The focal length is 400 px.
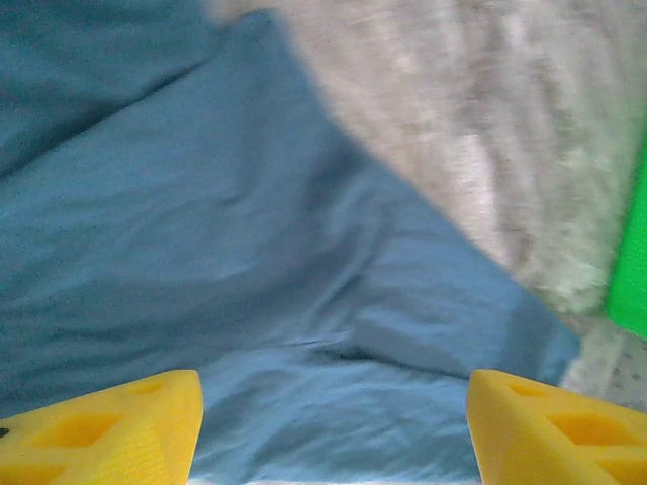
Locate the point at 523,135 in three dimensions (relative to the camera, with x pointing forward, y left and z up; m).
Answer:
(0.358, -0.177, 0.097)

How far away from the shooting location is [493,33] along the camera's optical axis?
1.010 ft

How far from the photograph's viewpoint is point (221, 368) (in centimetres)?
22.8

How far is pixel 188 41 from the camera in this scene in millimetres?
185

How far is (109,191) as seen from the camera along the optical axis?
0.178 metres

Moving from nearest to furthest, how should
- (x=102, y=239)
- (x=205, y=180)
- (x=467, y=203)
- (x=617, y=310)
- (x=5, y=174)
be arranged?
(x=5, y=174) → (x=102, y=239) → (x=205, y=180) → (x=467, y=203) → (x=617, y=310)

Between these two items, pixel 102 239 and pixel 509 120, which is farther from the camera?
pixel 509 120

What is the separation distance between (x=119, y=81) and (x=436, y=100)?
207 millimetres

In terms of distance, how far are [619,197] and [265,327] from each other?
511mm

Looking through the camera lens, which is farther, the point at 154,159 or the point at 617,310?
the point at 617,310

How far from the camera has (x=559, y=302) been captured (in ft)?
1.535

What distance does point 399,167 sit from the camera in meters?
0.278

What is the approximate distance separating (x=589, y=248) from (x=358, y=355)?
37.0cm

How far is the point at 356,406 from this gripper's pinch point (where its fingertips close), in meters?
0.226

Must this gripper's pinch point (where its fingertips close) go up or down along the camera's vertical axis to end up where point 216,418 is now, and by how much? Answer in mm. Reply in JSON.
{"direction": "down", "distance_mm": 69}

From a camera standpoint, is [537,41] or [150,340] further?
[537,41]

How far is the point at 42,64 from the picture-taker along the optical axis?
15.6 centimetres

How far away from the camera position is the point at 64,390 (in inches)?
7.10

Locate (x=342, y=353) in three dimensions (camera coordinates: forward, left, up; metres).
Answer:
(0.279, -0.010, -0.077)

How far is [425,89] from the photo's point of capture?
277 millimetres

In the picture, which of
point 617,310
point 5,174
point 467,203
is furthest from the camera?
point 617,310

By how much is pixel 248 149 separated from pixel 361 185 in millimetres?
82

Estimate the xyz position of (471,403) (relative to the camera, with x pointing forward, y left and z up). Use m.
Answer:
(0.091, -0.033, -0.037)

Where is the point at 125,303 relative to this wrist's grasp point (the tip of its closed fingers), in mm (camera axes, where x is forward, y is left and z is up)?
(96, 99, 6)

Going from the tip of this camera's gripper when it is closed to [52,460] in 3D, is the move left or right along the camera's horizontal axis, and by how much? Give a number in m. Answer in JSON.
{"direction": "left", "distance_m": 0.042}

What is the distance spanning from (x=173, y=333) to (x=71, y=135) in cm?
10.4

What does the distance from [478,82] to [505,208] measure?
0.119 metres
